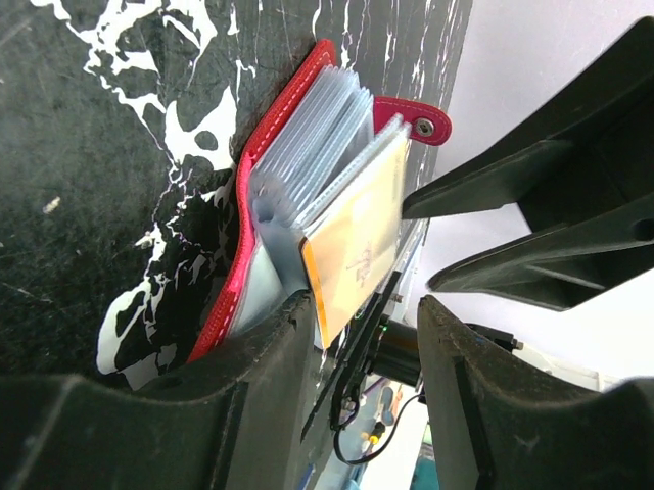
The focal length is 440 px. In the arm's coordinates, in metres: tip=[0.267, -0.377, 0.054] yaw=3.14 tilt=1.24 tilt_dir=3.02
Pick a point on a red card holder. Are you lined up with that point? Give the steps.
Red card holder: pixel (422, 114)
Spot straight below the gripper: (329, 290)
Error right in the picture: about 0.086 m
Error up in the picture: about 0.010 m
Picture right, in the arm's axes = (cos(yaw), sin(yaw)) = (cos(3.14), sin(3.14)) = (-1.000, 0.002)
Picture up, in the arm's axes = (-sin(yaw), cos(yaw)) = (-0.002, -1.000)
Move = error right * picture right + error up * picture up = 0.086 * (-1.000, 0.002) + 0.010 * (-0.002, -1.000) = (-0.086, -0.010) m
Goal = tip + move = (0.267, -0.377) + (-0.086, -0.010) = (0.181, -0.387) m
Distance to move = sqrt((-0.086)^2 + (-0.010)^2) = 0.087 m
Lined up (within 0.02 m)? 0.087 >= 0.02, so no
